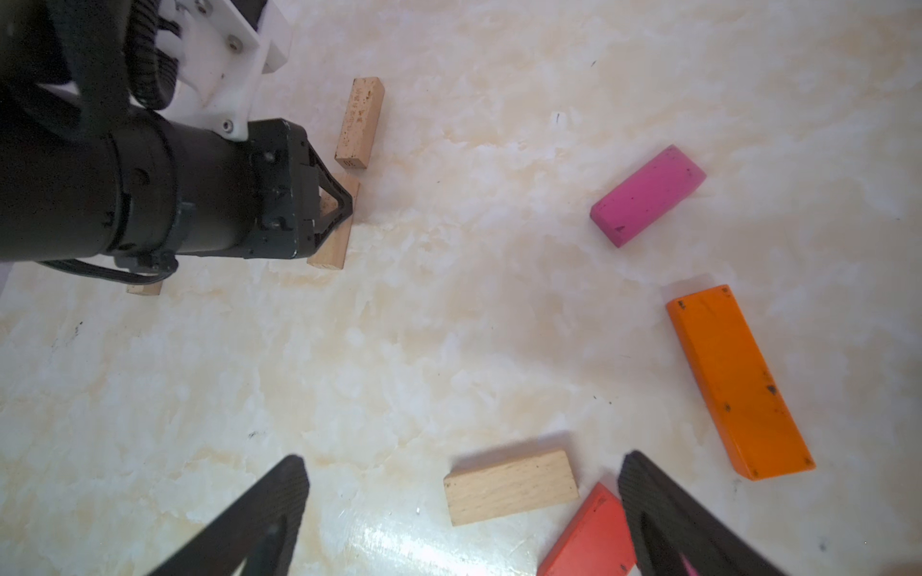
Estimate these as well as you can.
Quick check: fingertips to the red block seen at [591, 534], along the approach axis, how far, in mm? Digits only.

37

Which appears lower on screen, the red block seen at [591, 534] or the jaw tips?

the red block seen at [591, 534]

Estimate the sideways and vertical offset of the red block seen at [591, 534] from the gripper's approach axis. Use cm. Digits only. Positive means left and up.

[-7.1, -9.7]

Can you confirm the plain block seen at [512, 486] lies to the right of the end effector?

yes

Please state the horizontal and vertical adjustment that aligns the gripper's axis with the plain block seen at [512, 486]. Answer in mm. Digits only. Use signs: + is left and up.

[-31, -91]

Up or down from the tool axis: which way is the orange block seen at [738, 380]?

down

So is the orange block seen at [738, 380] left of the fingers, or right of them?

right

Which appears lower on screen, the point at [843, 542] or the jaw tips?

the point at [843, 542]

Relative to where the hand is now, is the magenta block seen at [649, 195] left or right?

right

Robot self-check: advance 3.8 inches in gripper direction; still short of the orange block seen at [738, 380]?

no

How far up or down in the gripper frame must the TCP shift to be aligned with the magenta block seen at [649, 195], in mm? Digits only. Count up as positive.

47

